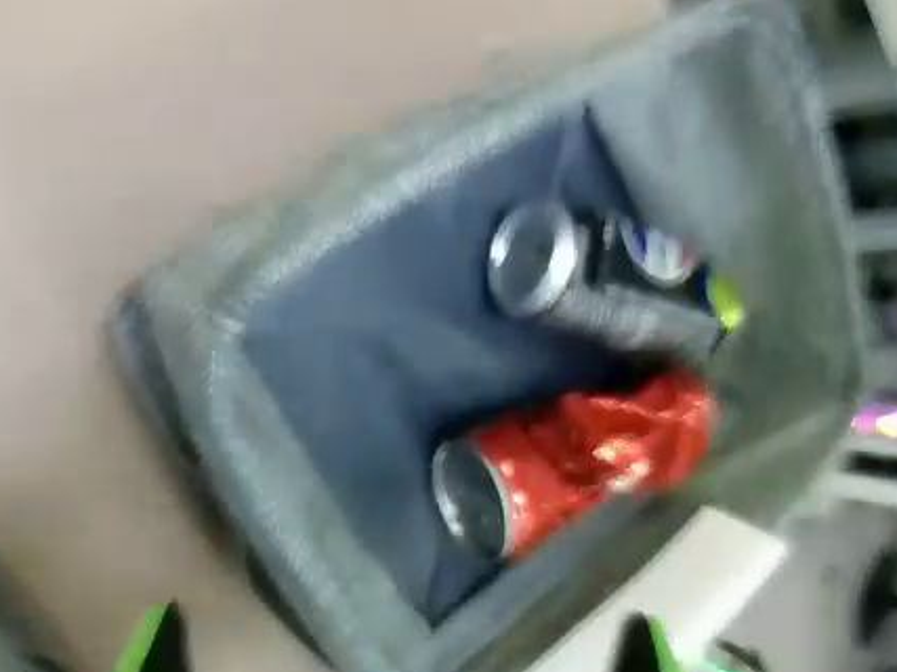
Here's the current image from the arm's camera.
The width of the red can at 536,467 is 4.6 centimetres.
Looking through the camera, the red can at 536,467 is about 28.3 centimetres away.
